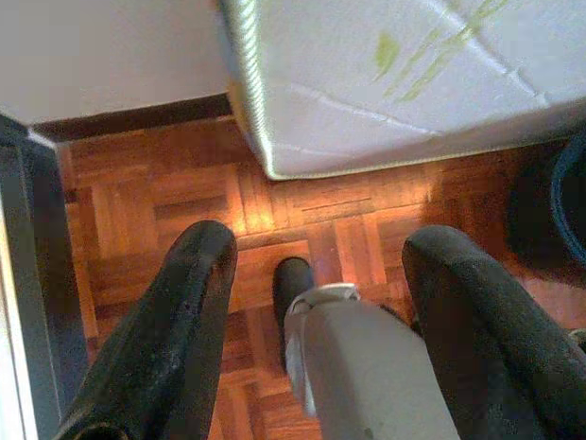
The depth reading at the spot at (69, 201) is 62.5 cm.
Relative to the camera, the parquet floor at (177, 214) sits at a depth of 63.3 cm.
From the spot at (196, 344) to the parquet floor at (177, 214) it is 59.5 cm.
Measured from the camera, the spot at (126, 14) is 36.1 cm away.
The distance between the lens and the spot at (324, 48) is 20.7 cm.
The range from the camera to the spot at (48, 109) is 54.3 cm.
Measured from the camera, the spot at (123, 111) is 61.2 cm away.
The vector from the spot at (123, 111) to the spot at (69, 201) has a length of 17.4 cm.
